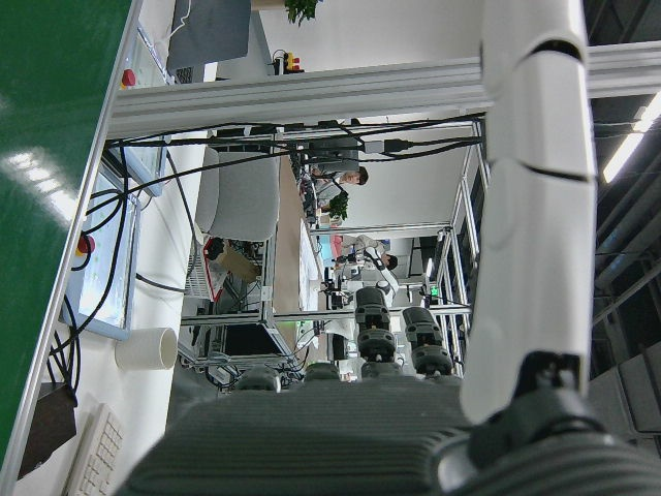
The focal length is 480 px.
Q1. What's the depth of pixel <505, 27> in this frame (centimeters)? Reply in plain English.
A1. Pixel <505, 27> is at a depth of 10.5 cm.

Q2. Which is the more distant of pixel <40, 255> and pixel <575, 277>? Reply in plain English.
A2. As for pixel <40, 255> and pixel <575, 277>, the farther away is pixel <40, 255>.

Q3. Straight-line distance, pixel <575, 277> to pixel <505, 27> (centimeters)? Reply in plain English.
A3. The distance of pixel <575, 277> from pixel <505, 27> is about 5.7 cm.

Q4. Checking: how far is pixel <520, 272> from my camera right now (centimeters)? Reply in plain English.
A4. The distance between the lens and pixel <520, 272> is 9.2 cm.

Q5. How far back from the lens is pixel <488, 202> (centimeters)? Reply in plain English.
A5. Seen from the camera, pixel <488, 202> lies at a depth of 10.3 cm.

Q6. So which is further, pixel <75, 440> or pixel <154, 412>? Reply in plain English.
A6. In terms of distance to the camera, between pixel <75, 440> and pixel <154, 412> the larger belongs to pixel <154, 412>.

Q7. Can you measure pixel <488, 202> to pixel <520, 272> (centimeters)? Reply in plain English.
A7. Straight-line distance, pixel <488, 202> to pixel <520, 272>: 1.9 cm.

Q8. Pixel <154, 412> is how far from pixel <75, 440> (centimeters)? Reply in plain English.
A8. The distance separating pixel <75, 440> and pixel <154, 412> is roughly 29.7 cm.

